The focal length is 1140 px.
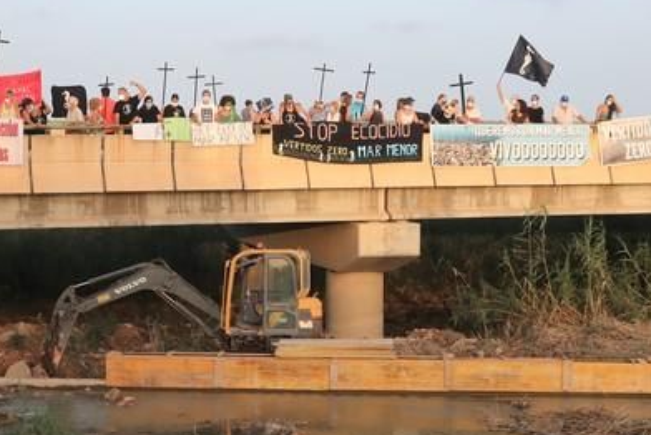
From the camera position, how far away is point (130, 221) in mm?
21847

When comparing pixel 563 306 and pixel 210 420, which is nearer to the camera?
pixel 210 420

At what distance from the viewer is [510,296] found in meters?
23.7

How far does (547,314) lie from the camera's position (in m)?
22.6

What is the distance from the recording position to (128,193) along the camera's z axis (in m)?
21.8

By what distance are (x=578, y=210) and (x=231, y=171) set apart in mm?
7296

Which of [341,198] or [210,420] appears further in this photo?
[341,198]

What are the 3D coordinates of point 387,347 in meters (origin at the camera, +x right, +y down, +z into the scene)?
(1.06, 2.22, 19.37)

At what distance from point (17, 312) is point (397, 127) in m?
10.2

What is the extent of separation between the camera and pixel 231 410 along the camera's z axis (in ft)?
57.5

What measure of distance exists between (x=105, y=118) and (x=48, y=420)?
32.2 feet

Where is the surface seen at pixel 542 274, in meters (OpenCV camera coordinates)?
(4.50, 1.19, 23.73)

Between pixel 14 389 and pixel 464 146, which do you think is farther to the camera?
pixel 464 146

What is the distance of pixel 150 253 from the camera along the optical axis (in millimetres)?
29558

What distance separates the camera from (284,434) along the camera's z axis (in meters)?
15.9

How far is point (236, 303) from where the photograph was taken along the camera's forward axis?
66.7 ft

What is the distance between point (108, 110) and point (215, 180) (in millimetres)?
2547

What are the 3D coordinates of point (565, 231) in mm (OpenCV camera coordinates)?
(6481, 385, 30944)

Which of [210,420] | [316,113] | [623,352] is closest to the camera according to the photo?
[210,420]

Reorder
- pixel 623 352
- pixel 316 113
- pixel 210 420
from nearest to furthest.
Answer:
pixel 210 420, pixel 623 352, pixel 316 113

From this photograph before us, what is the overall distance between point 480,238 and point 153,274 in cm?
1272

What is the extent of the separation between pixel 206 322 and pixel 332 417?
492 cm

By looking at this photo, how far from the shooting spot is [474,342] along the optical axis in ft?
69.4
